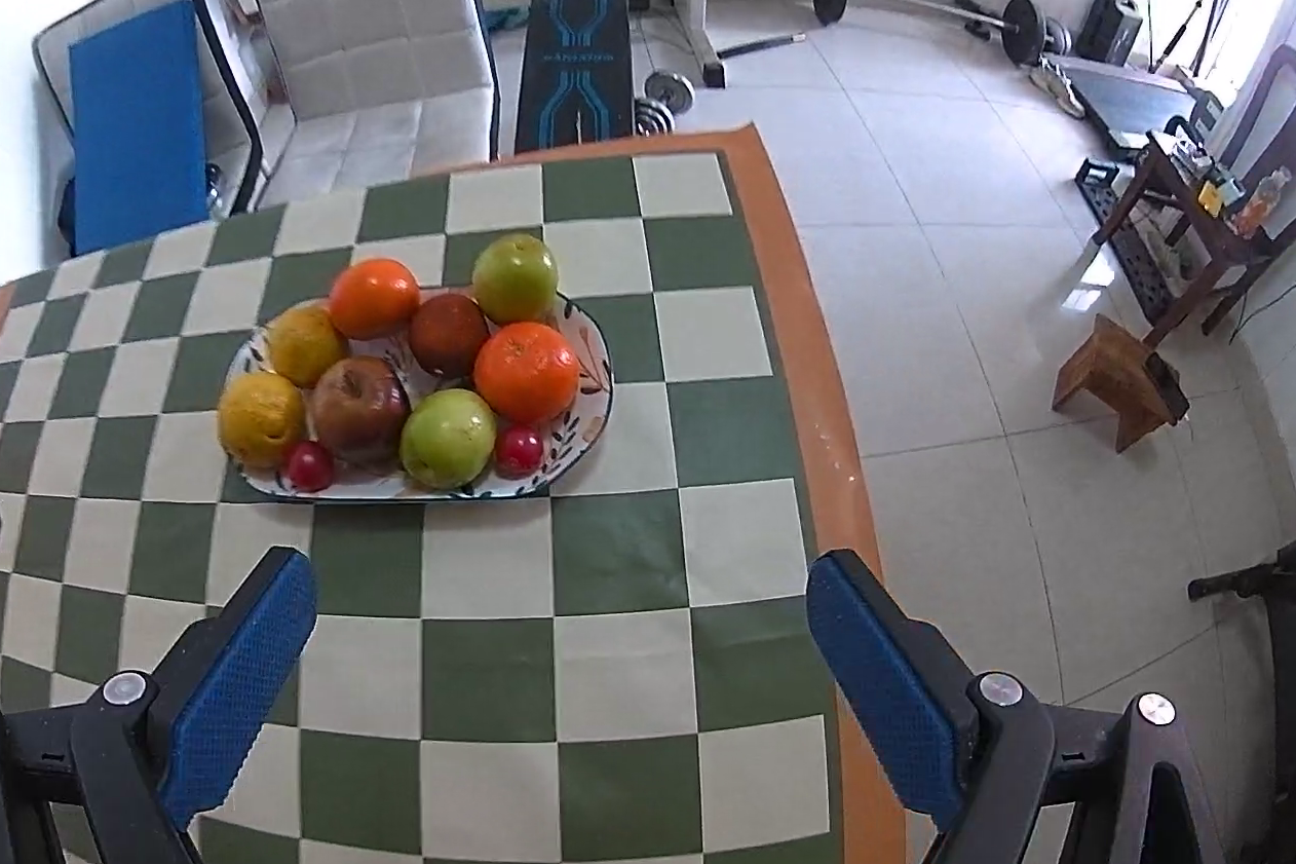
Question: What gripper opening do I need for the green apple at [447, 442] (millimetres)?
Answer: About 51 millimetres.

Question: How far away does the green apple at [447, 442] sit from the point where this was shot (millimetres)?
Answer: About 343 millimetres.

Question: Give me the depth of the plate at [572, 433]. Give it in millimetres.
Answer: About 383 millimetres.

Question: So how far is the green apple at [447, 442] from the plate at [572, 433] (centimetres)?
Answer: About 8 centimetres.

